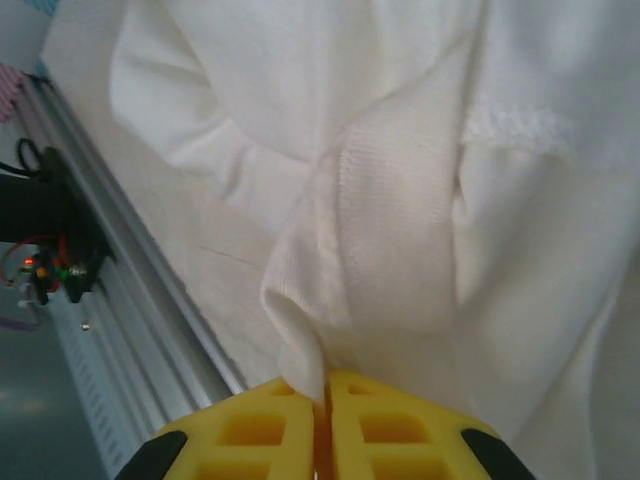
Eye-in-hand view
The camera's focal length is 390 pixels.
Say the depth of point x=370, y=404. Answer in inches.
2.8
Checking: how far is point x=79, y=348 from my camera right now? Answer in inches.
13.6
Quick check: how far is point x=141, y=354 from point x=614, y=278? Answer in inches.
11.0
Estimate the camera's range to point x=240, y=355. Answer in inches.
8.7
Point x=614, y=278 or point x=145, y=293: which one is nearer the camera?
point x=614, y=278
